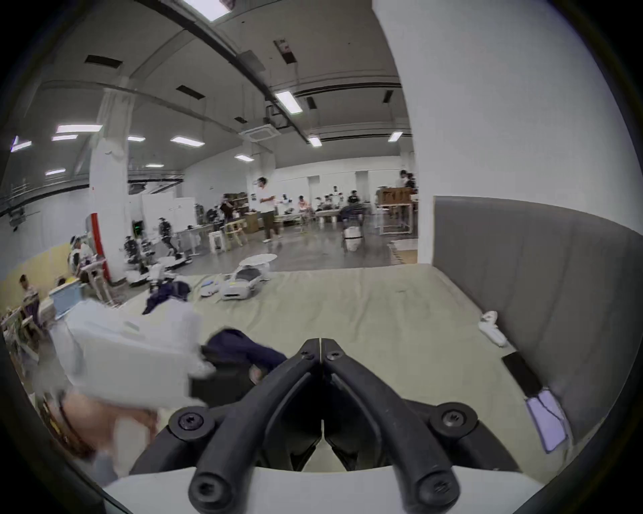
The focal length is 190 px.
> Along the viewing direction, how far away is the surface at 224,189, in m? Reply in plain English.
The depth of the surface at 224,189 is 7.43 m.
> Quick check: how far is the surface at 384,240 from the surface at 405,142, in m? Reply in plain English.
The segment joining the surface at 384,240 and the surface at 405,142 has a length of 5.45 m.
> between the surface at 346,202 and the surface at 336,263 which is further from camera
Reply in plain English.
Ranking the surface at 346,202 and the surface at 336,263 by depth, the farther comes out as the surface at 346,202.
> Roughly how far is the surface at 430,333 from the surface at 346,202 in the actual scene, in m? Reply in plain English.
Taking depth into account, the surface at 430,333 and the surface at 346,202 are 6.99 m apart.
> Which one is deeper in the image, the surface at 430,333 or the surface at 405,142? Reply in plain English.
As for the surface at 405,142 and the surface at 430,333, the farther away is the surface at 405,142.
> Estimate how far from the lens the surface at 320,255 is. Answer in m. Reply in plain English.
The surface at 320,255 appears at a camera distance of 3.24 m.
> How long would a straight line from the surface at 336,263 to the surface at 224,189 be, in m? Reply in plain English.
Taking depth into account, the surface at 336,263 and the surface at 224,189 are 7.24 m apart.
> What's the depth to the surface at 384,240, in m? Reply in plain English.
Judging by eye, the surface at 384,240 is 3.68 m from the camera.
